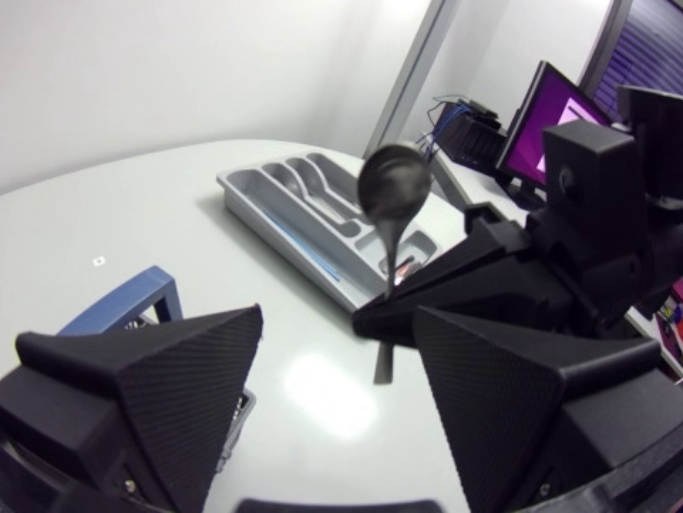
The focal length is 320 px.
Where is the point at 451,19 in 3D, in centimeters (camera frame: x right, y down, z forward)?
(29.4, -61.4, 64.1)

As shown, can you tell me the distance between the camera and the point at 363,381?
391 millimetres

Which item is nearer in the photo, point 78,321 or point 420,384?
point 78,321

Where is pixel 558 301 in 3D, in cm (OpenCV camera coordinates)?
(8.7, 2.0, 10.8)

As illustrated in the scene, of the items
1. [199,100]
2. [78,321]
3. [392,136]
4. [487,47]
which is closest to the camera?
[78,321]

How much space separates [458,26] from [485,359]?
5.583 ft

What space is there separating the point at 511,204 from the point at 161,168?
117.1 cm

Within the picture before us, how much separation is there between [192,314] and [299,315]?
0.470 ft

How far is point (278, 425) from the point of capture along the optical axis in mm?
312

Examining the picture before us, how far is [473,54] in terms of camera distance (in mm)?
1522

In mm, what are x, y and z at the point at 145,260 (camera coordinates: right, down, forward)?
(-277, 10, 399)

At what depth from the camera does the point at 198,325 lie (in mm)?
72

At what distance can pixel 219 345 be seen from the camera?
0.076 m

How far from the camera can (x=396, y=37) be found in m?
0.952

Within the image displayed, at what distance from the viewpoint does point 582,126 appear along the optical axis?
10.5 cm

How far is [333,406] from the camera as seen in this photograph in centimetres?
35.0

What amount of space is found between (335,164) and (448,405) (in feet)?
2.180

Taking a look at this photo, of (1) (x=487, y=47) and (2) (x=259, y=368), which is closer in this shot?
(2) (x=259, y=368)

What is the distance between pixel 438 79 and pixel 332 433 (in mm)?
1630

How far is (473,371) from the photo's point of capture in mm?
68

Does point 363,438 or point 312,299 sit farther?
point 312,299

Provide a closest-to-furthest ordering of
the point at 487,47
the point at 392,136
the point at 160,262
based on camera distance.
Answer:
the point at 160,262 → the point at 392,136 → the point at 487,47

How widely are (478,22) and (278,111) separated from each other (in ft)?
4.500
